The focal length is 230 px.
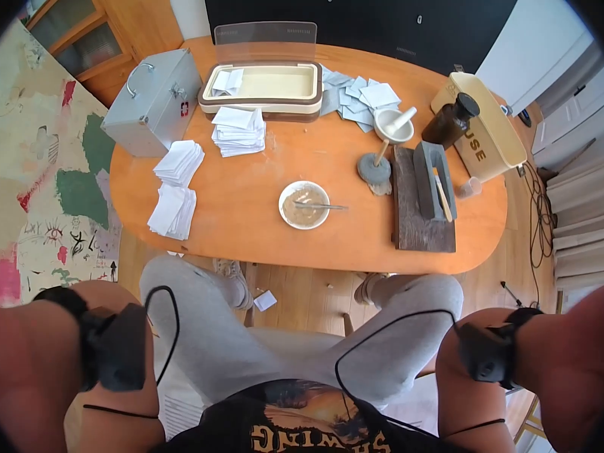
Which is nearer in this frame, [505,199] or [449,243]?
[449,243]

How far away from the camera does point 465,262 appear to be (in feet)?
1.495

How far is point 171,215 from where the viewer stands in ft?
1.280

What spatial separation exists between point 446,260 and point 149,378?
23.23 inches

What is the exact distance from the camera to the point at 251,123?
0.436m

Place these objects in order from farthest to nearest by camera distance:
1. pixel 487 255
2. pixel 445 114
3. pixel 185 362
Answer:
pixel 487 255 > pixel 445 114 > pixel 185 362

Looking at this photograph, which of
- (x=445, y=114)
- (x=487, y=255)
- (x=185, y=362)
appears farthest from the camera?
(x=487, y=255)

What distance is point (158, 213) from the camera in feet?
1.308

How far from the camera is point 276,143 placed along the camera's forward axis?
0.494m

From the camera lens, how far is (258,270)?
3.483ft

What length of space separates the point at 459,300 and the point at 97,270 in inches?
58.28

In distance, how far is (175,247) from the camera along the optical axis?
0.432 metres

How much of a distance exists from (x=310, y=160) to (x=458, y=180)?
0.401 metres

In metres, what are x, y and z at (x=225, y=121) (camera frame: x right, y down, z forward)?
(-0.153, -0.214, 0.417)

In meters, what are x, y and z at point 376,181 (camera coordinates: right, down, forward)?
(0.156, -0.095, 0.460)

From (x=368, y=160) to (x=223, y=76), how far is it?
39.9 cm

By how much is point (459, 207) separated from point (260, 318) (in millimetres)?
946

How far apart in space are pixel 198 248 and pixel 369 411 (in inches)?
16.54

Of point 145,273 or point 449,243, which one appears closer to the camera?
point 145,273

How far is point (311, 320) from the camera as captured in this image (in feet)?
3.385

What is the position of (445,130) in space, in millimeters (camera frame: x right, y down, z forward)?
(344, -232, 444)

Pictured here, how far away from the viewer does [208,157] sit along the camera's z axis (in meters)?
0.479

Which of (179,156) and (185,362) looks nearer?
(185,362)
